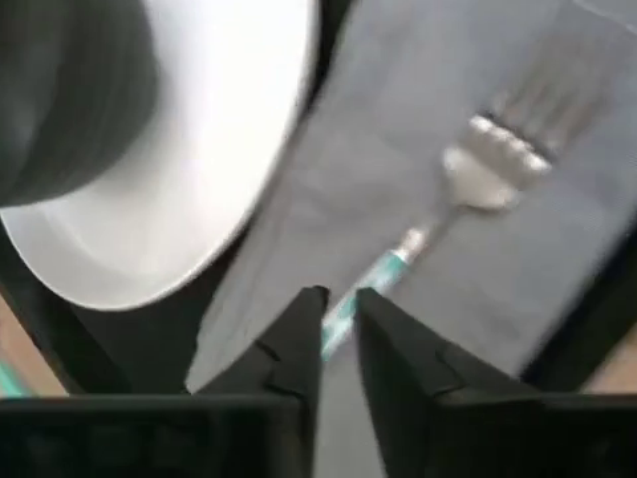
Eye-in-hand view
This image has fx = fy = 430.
Query: Camera-wise, point (215,335) or point (417,98), which is closer?
Result: Point (417,98)
Query: Camera-wise, point (105,231) or point (365,430), which is closer?
Result: Point (365,430)
Query: how far away is point (288,86) from the camera in this shot
I need it in m.
Result: 0.18 m
Query: How far into the scene is point (351,106), counting from the camera? I need it in m.
Result: 0.16 m
Query: What is the depth value of point (231,279)? I need it in m.
Result: 0.19 m
Query: Tell me the distance between point (215,335) and point (105,231). I need it in m.
Result: 0.11 m
